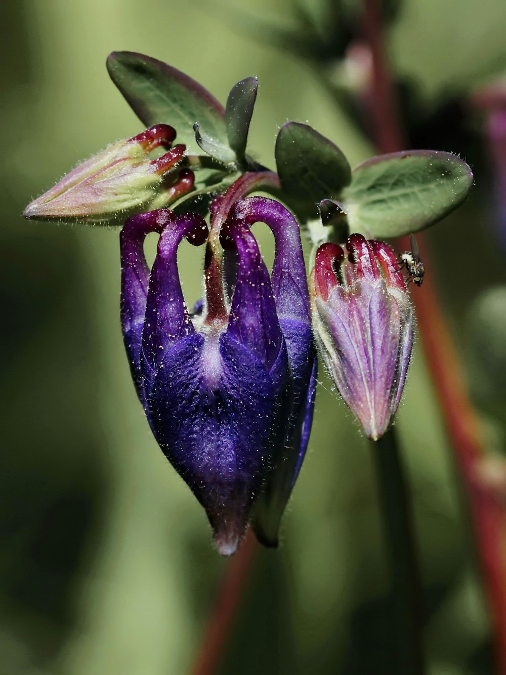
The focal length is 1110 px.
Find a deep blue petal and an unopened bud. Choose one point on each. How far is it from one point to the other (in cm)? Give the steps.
Deep blue petal: at (217, 423), depth ≈ 8.1 cm
Unopened bud: at (118, 181), depth ≈ 8.5 cm
Offset in the image plane ≈ 2.0 cm
Depth offset = 8.5 - 8.1 = 0.4 cm
Distance = √(offset in the image plane² + depth offset²) = √(2.0² + 0.4²) = 2.0 cm
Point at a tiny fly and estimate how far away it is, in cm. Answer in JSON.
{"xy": [413, 263], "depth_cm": 9.1}
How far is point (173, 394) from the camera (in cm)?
8.0
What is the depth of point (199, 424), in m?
0.081
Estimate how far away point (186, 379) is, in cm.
8.0
